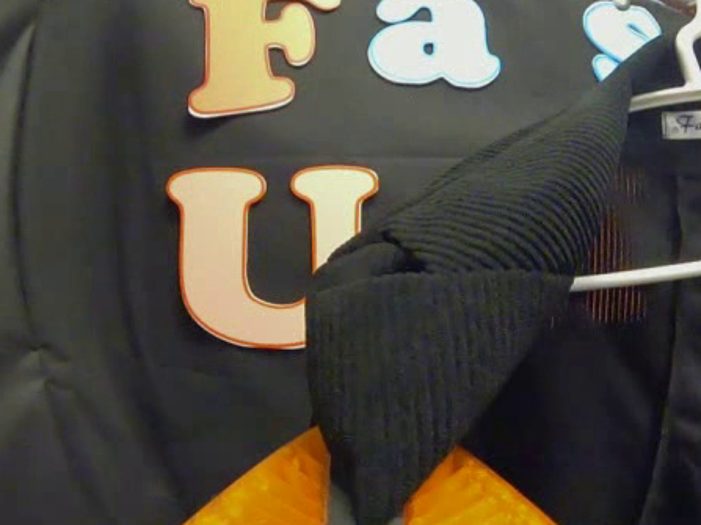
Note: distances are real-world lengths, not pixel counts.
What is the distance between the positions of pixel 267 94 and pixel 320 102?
9.1 cm

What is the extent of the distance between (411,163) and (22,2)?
867 millimetres

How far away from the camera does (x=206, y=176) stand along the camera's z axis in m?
0.767

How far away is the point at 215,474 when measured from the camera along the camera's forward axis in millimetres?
784

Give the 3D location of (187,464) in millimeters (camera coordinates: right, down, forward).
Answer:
(-282, 414, 788)

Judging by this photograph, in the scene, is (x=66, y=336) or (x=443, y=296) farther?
(x=66, y=336)

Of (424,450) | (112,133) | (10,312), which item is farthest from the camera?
(112,133)

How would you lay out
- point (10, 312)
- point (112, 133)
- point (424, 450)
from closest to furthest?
1. point (424, 450)
2. point (10, 312)
3. point (112, 133)

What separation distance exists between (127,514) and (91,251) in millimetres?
561

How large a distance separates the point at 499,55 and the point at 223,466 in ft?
3.085

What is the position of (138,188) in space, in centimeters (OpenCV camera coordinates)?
(-36.0, -13.1, 78.8)

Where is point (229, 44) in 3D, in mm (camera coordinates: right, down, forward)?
(-216, -423, 778)

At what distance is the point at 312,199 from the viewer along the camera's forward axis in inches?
29.71

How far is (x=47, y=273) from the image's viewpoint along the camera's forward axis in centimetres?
73.9

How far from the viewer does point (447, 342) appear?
0.124 m

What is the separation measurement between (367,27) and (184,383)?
29.91 inches

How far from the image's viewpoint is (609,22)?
77.5 cm

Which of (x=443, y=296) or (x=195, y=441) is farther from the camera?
(x=195, y=441)

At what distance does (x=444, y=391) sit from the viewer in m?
0.120

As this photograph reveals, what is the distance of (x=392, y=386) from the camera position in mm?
120

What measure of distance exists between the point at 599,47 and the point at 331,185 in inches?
23.12

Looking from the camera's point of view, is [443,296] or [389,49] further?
[389,49]

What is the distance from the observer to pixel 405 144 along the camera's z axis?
760mm
